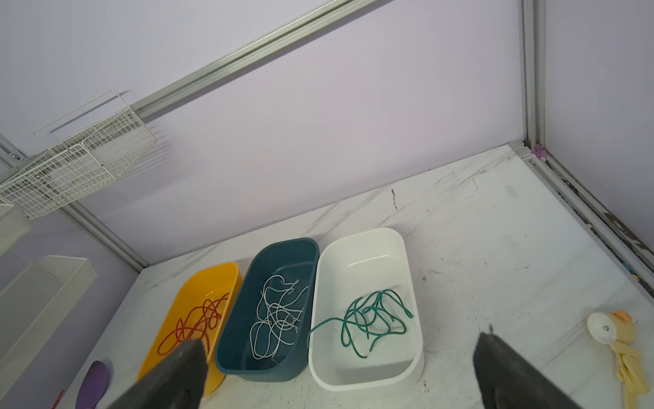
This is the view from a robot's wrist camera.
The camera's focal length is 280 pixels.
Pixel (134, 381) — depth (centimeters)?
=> About 62.6 cm.
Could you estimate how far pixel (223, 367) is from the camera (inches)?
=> About 18.8 in.
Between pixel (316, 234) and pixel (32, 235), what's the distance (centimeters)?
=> About 72.0 cm.
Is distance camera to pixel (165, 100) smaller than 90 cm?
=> Yes.
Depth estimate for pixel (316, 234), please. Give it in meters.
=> About 0.697 m.
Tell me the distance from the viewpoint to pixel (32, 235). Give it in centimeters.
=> About 74.7 cm.
